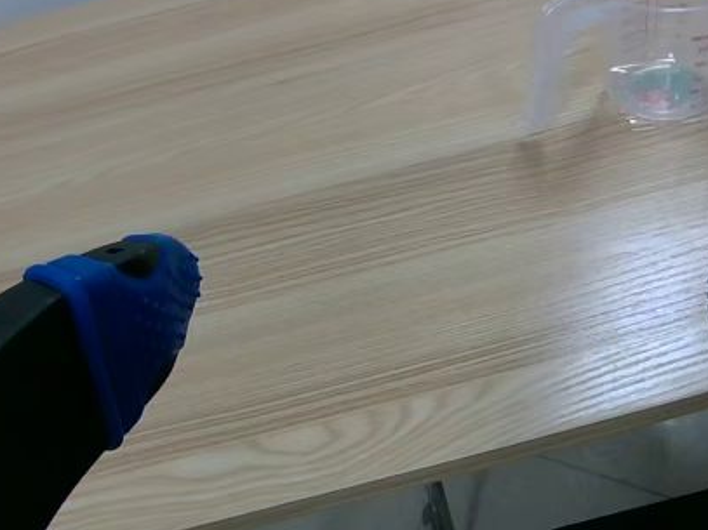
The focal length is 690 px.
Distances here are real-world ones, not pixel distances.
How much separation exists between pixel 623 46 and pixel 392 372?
0.748 ft

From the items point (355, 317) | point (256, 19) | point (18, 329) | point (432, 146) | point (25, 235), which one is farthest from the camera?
point (256, 19)

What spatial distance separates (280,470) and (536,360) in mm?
129

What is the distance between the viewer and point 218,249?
424 millimetres

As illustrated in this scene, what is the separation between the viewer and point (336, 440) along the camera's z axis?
1.053 ft

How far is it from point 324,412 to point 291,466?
29mm

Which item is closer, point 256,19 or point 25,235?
point 25,235

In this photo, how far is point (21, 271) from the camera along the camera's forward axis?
45.0cm

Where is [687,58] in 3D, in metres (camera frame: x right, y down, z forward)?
(0.187, -0.116, 0.364)

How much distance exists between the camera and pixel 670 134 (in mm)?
399

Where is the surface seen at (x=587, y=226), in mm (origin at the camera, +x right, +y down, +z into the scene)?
(128, -21, 368)

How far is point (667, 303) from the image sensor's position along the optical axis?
1.068 ft

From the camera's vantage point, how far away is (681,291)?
328 mm

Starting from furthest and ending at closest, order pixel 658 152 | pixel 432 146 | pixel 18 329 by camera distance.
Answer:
pixel 432 146
pixel 658 152
pixel 18 329

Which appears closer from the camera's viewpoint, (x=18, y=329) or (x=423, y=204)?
(x=18, y=329)

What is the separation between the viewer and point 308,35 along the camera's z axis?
1.868ft

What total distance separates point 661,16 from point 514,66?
5.63 inches

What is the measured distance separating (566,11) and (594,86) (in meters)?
0.086

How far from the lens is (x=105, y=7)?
69.3 cm

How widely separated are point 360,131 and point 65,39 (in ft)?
1.193

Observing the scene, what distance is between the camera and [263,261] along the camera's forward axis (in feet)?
1.340

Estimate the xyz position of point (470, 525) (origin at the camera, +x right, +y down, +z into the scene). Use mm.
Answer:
(170, 378, 994)

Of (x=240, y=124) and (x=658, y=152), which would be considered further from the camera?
(x=240, y=124)
